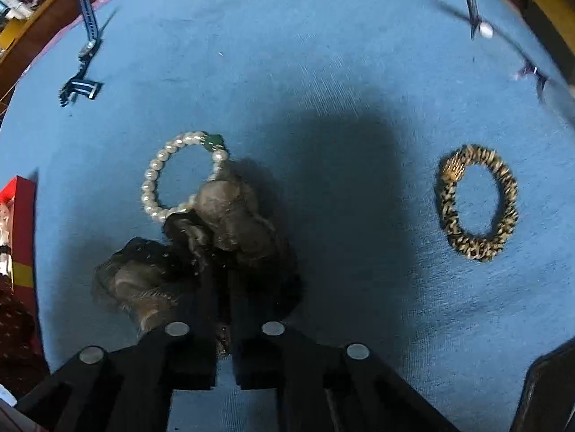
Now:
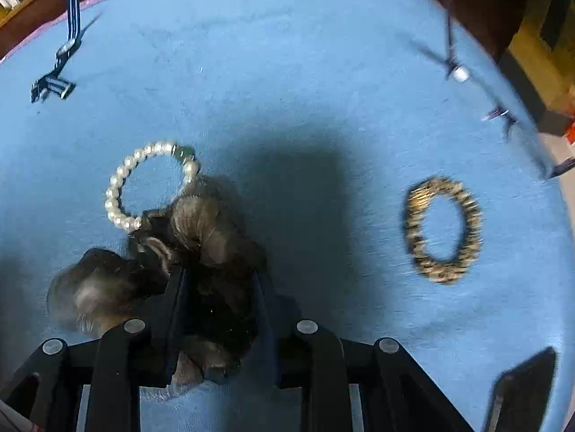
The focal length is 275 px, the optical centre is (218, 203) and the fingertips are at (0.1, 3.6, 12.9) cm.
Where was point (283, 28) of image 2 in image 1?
[297, 1]
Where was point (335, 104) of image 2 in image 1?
[358, 74]
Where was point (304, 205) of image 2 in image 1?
[335, 184]
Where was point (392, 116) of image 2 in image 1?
[419, 81]
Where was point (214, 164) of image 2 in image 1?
[243, 149]
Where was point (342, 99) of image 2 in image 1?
[364, 68]
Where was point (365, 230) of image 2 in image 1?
[398, 205]
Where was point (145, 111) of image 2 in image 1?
[170, 102]
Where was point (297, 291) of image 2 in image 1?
[331, 275]
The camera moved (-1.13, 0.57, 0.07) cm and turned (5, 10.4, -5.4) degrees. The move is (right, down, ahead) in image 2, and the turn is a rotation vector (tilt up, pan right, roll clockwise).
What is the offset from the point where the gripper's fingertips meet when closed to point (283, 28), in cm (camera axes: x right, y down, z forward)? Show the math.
Match in image 1: (297, 1)
Lens distortion: too large to triangulate
Depth: about 21.8 cm
Right of the camera: about 6.3 cm
Down from the camera: about -16.6 cm
Offset = (right, down, depth) - fingertips = (6.3, -16.6, 21.8) - (0.1, 3.6, 12.9) = (6.2, -20.2, 8.9) cm
Would the fingertips close on that exact spot? no
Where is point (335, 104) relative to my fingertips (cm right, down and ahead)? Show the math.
Match in image 1: (358, 74)
Lens distortion: too large to triangulate
Depth: about 17.2 cm
Right of the camera: about 8.2 cm
Down from the camera: about -7.0 cm
Offset = (right, down, depth) - fingertips = (8.2, -7.0, 17.2) - (0.1, 3.6, 12.9) = (8.1, -10.6, 4.3) cm
Would the fingertips close on that exact spot? no
